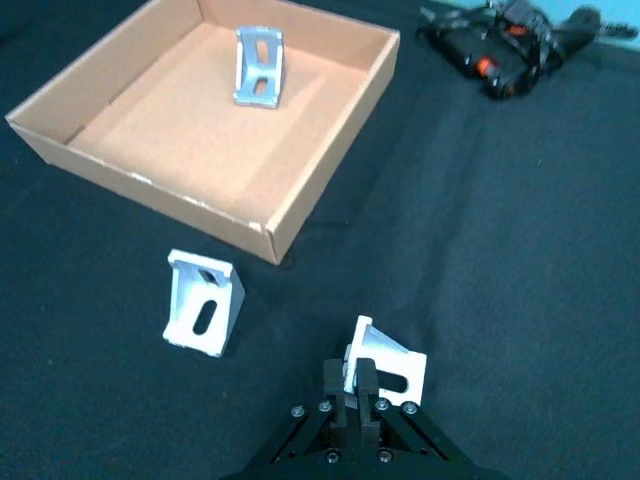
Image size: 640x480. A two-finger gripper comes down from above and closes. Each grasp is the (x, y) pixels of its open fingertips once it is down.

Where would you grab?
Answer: [[151, 280], [270, 312]]

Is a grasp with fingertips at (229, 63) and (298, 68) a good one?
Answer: Yes

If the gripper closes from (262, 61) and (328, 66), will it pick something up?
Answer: No

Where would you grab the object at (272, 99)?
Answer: [[217, 67], [306, 78]]

